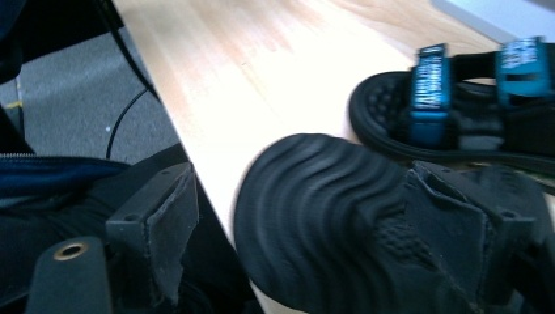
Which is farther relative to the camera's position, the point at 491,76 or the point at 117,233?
the point at 491,76

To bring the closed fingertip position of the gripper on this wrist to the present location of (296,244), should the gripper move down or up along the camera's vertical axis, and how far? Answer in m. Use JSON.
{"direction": "down", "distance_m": 0.045}

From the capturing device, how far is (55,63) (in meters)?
1.379

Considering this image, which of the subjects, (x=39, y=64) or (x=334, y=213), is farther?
(x=39, y=64)

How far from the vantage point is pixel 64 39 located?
1.387m

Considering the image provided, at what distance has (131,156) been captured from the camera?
103.5cm

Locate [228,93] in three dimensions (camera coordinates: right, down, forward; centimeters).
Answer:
(-4.7, -6.1, 27.6)

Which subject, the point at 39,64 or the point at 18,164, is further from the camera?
the point at 39,64

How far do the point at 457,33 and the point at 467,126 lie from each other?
0.502 feet

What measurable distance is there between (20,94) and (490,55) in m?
1.728

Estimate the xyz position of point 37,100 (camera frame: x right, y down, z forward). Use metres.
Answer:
(-1.069, -0.253, 1.259)

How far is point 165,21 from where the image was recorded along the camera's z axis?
1.145 feet

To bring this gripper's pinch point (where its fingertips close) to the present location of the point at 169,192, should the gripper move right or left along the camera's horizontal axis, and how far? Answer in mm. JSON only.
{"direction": "left", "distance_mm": 39}

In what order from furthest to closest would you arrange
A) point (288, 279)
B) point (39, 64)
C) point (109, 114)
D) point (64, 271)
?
point (39, 64)
point (109, 114)
point (288, 279)
point (64, 271)

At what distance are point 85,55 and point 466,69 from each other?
1655 millimetres

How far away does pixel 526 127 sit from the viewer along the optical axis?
162 mm

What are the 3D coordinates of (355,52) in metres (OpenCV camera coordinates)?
(0.079, -0.105, 0.286)

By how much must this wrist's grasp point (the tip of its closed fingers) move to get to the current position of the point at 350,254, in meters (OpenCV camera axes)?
(0.032, 0.048, 0.045)

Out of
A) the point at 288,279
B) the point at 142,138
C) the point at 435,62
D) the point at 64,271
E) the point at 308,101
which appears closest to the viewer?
the point at 64,271

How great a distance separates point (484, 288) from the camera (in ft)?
0.215

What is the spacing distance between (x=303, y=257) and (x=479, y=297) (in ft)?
0.346

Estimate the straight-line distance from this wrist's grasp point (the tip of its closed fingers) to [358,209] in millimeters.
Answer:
71

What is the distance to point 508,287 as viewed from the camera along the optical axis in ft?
0.213

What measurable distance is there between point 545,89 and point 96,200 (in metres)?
0.379

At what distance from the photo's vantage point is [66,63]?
1.369 m

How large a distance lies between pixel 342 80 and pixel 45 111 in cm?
142.5

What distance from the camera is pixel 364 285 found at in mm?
148
